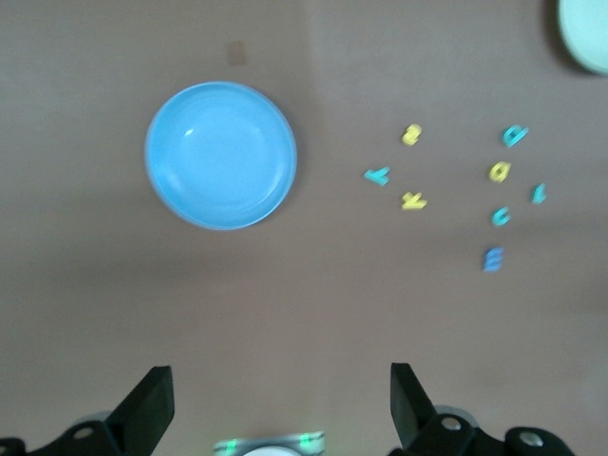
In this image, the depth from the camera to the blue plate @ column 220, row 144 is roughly 20.1 in.
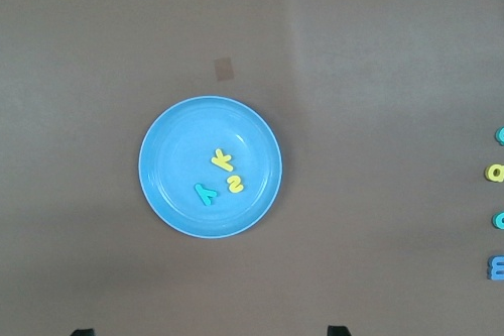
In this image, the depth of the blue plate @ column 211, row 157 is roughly 21.9 in.
